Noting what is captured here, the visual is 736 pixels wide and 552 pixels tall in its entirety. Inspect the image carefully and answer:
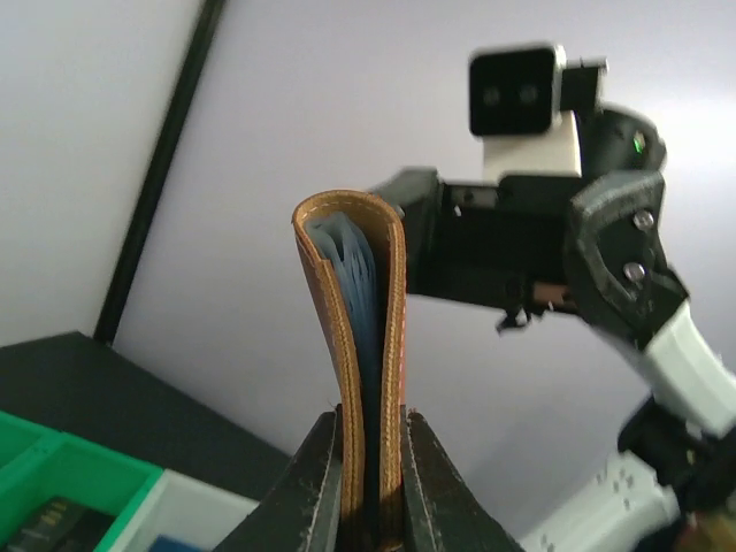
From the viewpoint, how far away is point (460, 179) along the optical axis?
0.747 metres

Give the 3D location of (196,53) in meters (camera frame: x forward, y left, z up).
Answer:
(0.829, 0.320, 0.418)

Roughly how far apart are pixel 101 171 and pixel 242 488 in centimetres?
57.5

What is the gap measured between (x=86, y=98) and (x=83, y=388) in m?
0.455

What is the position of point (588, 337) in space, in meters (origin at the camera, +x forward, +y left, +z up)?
(0.707, -0.345, -0.091)

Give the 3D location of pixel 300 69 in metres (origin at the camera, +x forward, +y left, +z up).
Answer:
(0.802, 0.122, 0.374)

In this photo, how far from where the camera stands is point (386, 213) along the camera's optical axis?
0.104 metres

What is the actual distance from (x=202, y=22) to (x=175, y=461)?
75.8 cm

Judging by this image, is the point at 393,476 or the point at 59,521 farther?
the point at 59,521

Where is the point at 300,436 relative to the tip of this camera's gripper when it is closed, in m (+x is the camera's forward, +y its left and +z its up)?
(0.739, 0.127, -0.257)

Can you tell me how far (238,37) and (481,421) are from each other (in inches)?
31.90

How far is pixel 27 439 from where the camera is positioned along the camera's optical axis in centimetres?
49.5

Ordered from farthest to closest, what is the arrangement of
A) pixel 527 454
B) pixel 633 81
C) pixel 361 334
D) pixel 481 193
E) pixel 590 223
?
pixel 527 454, pixel 633 81, pixel 481 193, pixel 590 223, pixel 361 334

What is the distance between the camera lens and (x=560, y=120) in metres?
0.221

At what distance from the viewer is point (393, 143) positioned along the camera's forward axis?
30.34 inches

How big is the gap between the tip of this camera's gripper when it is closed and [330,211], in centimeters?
5.3

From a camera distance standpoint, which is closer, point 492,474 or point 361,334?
point 361,334

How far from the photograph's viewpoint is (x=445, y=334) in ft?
2.487

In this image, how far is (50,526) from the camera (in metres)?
0.468

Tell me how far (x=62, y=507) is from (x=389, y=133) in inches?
26.86

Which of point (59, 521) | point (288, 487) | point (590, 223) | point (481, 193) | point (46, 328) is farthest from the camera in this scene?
point (46, 328)

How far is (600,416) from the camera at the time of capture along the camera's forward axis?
71.6cm

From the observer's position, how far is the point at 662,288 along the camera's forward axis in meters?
0.293

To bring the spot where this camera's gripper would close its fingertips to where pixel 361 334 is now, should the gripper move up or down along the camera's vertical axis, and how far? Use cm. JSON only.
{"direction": "up", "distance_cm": 2.2}

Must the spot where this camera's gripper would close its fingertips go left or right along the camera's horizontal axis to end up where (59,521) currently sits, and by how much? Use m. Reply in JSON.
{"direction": "left", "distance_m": 0.330}

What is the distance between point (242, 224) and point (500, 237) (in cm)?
69.5
